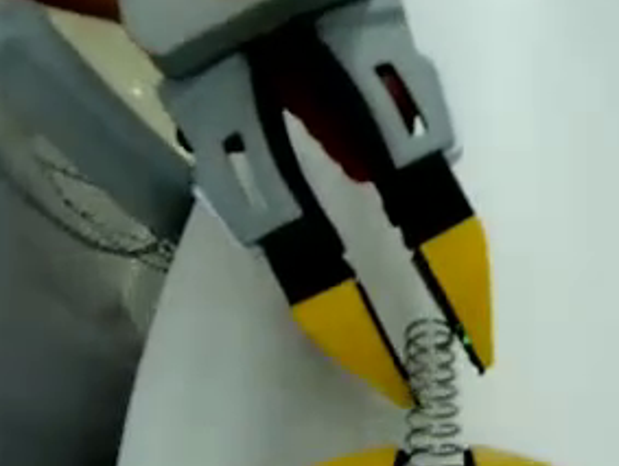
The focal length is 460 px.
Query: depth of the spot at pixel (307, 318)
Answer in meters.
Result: 0.132
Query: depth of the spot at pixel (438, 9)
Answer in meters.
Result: 0.324
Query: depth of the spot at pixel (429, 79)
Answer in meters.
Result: 0.127
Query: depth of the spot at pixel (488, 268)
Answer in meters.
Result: 0.127
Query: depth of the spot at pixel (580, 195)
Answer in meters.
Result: 0.216
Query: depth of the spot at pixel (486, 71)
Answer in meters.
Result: 0.278
